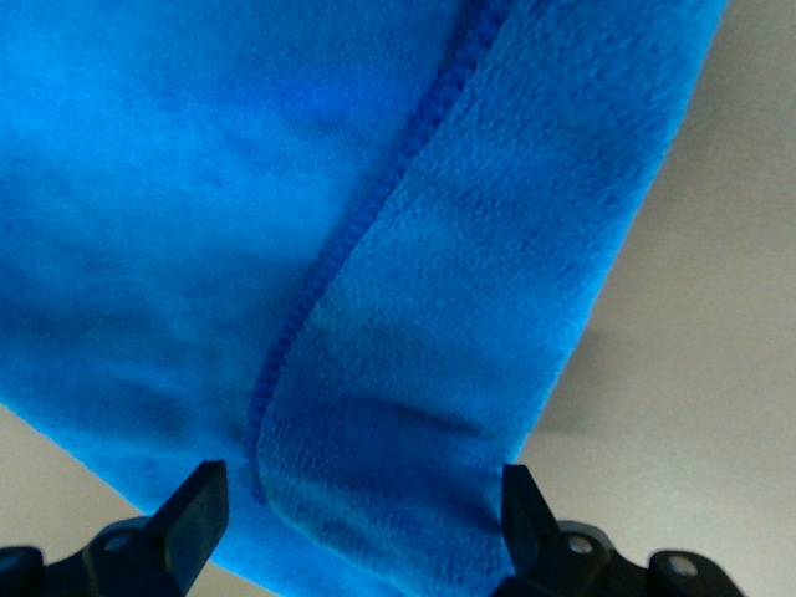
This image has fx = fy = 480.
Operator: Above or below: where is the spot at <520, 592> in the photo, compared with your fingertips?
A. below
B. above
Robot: A
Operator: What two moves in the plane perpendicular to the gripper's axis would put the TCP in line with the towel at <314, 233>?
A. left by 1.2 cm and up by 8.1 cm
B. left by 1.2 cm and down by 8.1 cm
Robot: A
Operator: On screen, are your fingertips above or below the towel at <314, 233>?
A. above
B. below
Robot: B
